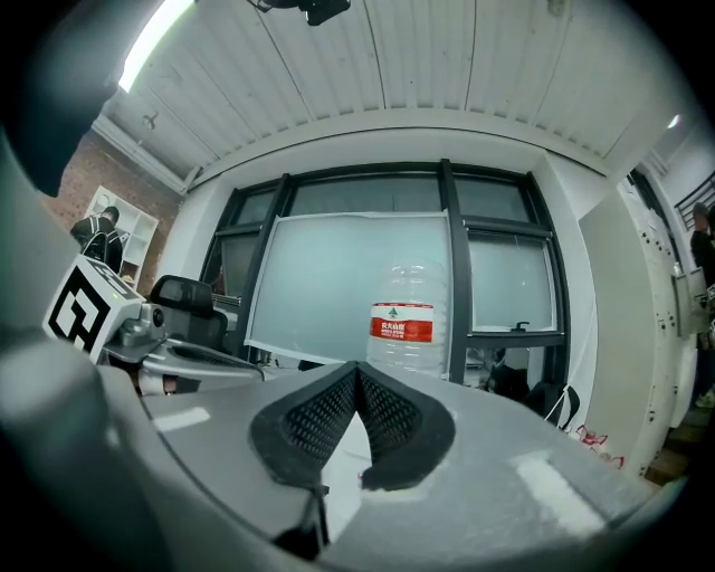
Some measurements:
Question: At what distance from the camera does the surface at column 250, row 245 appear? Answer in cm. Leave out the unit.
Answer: 160.1

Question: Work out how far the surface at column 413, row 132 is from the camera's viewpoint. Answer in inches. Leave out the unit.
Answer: 43.4

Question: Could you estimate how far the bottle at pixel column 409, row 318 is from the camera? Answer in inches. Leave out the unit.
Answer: 16.5

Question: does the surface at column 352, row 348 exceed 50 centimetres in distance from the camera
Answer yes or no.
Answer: yes

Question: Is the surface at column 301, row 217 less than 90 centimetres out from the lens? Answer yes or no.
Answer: no

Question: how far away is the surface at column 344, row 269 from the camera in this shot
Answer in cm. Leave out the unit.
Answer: 127.1

